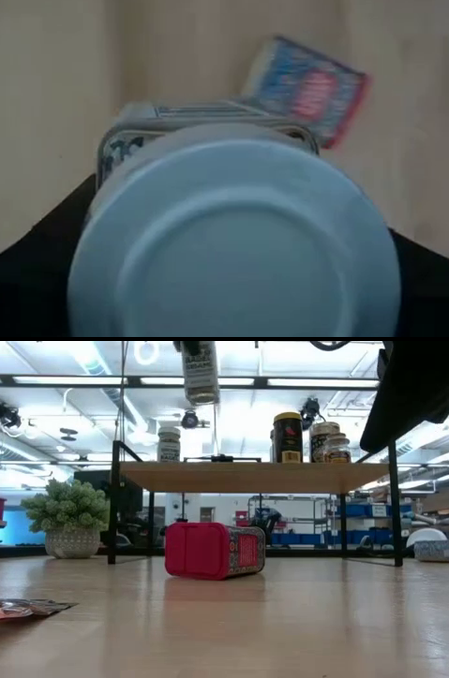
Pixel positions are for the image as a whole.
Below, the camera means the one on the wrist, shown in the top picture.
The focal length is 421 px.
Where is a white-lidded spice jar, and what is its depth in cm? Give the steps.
Position in the image: (233, 245)
Endpoints: (81, 235), (391, 235)
Apparent size = 391 - 81 = 310 px
True size: about 4.5 cm
Distance = focal length * true size / apparent size = 421 * 4.5 / 310 = 6.1 cm
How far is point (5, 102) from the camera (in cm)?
39.0
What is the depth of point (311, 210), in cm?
5.8
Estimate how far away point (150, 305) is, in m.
0.058
